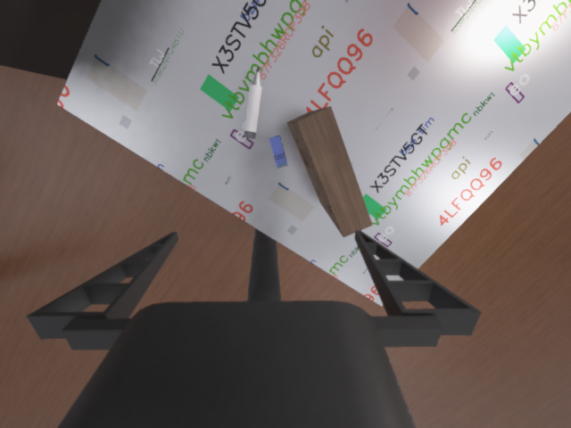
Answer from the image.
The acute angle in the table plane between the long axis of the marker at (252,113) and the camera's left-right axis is 80 deg.
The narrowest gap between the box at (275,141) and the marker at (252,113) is 2cm.
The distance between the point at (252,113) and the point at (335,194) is 20cm.
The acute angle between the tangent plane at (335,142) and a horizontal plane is 0 deg.
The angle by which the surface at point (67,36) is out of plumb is 0 deg.
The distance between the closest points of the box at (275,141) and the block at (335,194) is 2cm.
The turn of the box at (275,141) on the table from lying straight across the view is 75 deg.
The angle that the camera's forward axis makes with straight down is 20 deg.
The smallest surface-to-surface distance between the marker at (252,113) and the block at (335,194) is 5cm.
